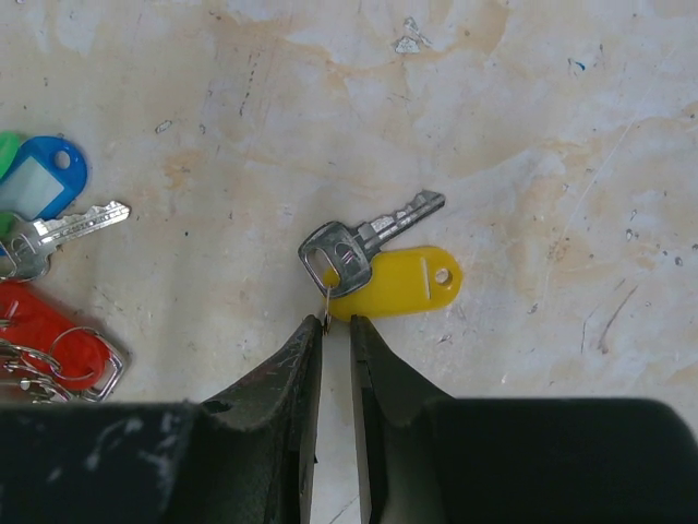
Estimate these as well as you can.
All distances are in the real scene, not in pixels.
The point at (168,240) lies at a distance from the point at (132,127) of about 4.0 cm.
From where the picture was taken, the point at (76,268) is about 14.8 cm away.
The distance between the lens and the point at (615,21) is 14.2 cm.
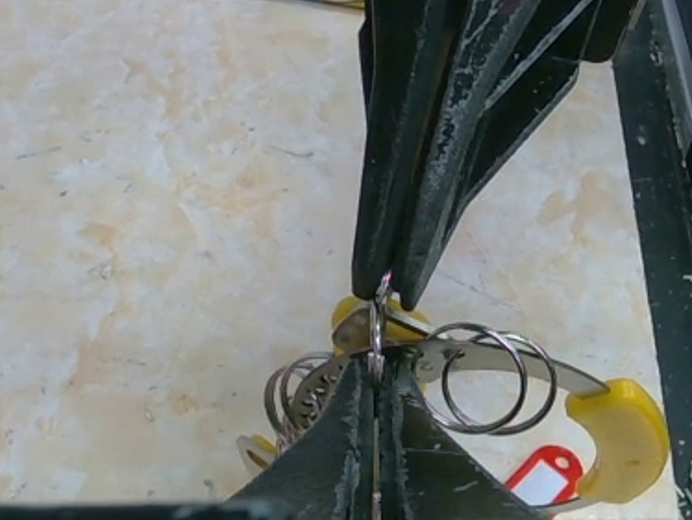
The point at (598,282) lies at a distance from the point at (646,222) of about 6.9 cm.
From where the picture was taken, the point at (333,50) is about 47.4 cm away.
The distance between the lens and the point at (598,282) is 34.9 cm.
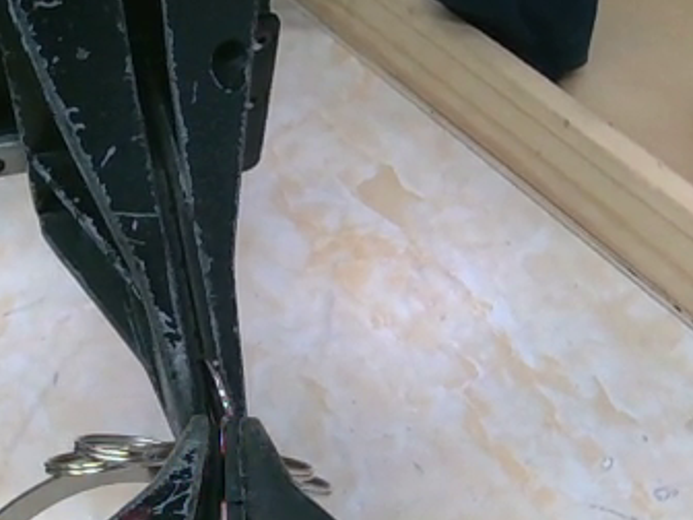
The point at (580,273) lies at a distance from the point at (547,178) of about 5.1 cm.
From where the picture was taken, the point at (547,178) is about 42.1 cm away.
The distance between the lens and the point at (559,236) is 42.2 cm.
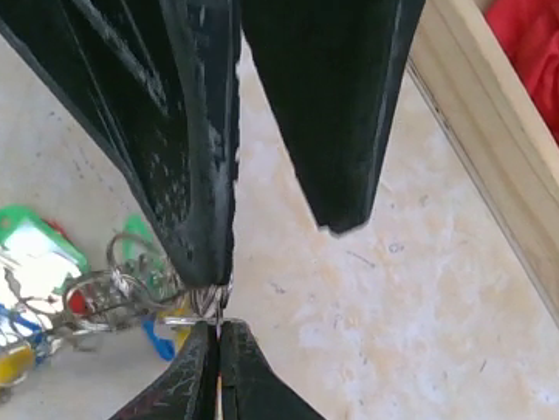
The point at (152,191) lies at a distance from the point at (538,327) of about 34.6 cm.
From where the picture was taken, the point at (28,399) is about 24.7 cm away.
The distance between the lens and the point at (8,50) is 27.6 cm.
